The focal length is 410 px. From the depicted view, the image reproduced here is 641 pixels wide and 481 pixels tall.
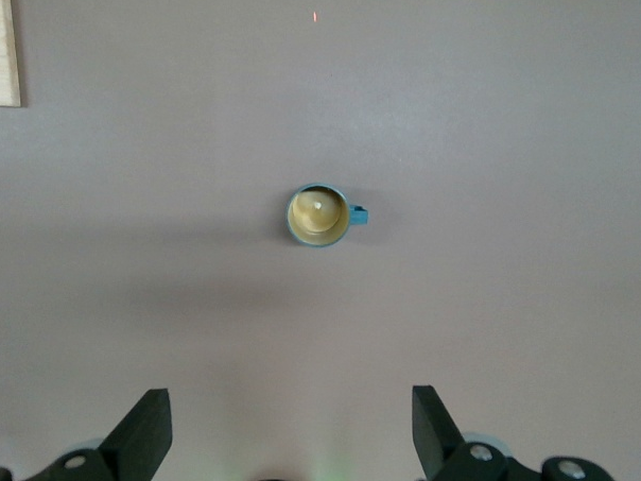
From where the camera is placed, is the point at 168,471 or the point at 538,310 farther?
the point at 168,471

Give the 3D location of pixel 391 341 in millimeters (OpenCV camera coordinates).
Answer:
(112, 160, 651)

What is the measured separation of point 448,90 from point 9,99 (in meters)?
0.61

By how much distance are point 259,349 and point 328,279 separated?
0.16 m

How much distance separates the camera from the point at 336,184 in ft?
1.97

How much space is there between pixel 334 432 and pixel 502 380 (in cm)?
29.0

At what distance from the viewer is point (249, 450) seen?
0.69m

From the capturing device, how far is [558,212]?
2.008 ft

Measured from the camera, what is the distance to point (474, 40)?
0.56 meters

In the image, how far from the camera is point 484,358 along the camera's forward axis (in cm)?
65.8

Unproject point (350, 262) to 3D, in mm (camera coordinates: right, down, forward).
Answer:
(46, 34, 625)

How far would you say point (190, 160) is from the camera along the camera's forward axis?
59.3 centimetres

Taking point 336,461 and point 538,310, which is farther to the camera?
point 336,461

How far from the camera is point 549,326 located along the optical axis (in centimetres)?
64.8

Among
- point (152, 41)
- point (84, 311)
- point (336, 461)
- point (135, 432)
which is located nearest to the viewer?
point (135, 432)

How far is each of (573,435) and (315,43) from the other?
75.3cm

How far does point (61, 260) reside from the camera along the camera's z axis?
24.42 inches

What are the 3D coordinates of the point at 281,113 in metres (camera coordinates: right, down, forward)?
(-0.055, -0.180, 0.581)

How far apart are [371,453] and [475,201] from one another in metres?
0.45

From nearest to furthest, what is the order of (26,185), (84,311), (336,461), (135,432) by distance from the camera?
1. (135,432)
2. (26,185)
3. (84,311)
4. (336,461)

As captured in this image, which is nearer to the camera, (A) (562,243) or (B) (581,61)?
(B) (581,61)

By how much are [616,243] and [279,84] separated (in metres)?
0.56

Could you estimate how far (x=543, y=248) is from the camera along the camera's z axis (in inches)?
24.54
